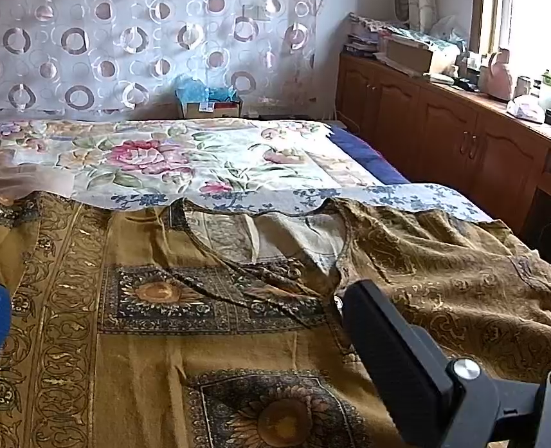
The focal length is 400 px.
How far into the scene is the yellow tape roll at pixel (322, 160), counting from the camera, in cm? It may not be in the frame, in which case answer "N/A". N/A
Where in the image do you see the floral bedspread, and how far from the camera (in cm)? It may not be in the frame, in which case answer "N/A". (173, 161), 118.7 cm
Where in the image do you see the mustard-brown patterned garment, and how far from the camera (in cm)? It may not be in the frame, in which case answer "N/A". (160, 360), 24.6 cm
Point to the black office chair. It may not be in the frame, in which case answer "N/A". N/A
